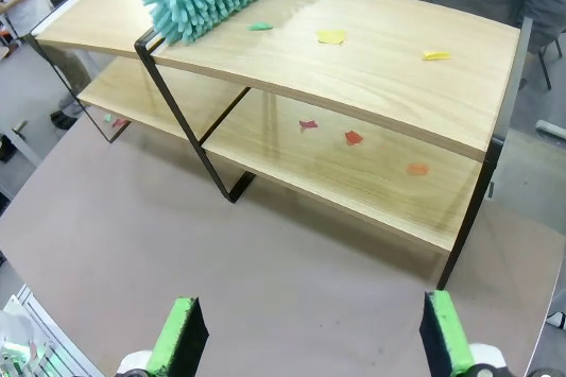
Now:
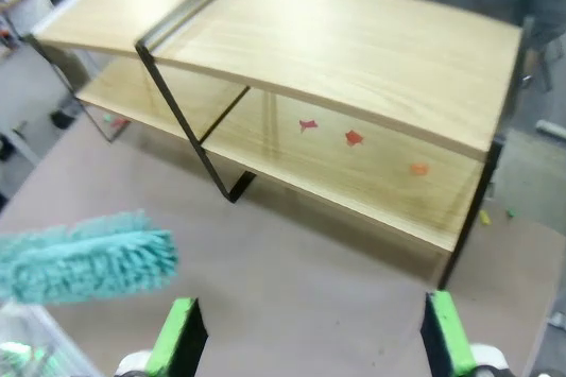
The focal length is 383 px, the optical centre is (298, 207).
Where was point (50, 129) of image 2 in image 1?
[50, 129]
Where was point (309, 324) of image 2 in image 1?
[309, 323]
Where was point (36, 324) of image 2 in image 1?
[37, 324]
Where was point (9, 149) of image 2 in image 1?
[9, 149]
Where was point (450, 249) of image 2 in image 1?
[450, 248]
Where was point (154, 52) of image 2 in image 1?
[154, 52]
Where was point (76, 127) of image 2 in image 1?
[77, 128]
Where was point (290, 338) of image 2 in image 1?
[290, 337]
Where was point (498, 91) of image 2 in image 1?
[497, 91]
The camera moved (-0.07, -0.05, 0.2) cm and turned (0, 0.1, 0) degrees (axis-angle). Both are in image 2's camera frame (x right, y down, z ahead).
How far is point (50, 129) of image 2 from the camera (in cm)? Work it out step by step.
Match in image 1: (50, 129)
Lens distortion: too large to triangulate
Depth by eye ≈ 256.5 cm
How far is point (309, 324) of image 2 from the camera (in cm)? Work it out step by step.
Match in image 1: (309, 323)
Lens distortion: small
Without the rotation = (309, 323) rotated by (0, -0.1, 0) degrees = (308, 323)
Disparity in x = 308 - 309 = -1 px, too small to triangulate
Depth by eye ≈ 56.5 cm
